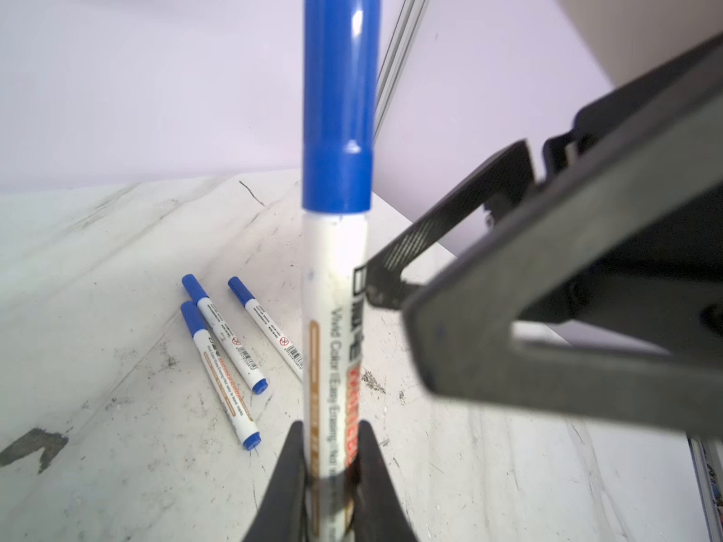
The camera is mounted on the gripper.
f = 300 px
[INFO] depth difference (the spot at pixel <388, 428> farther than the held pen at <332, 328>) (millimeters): 227
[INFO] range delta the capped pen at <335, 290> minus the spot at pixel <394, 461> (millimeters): -210
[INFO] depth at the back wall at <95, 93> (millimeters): 303
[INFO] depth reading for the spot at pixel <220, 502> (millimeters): 196
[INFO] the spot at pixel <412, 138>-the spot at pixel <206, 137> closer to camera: spot at pixel <206, 137>
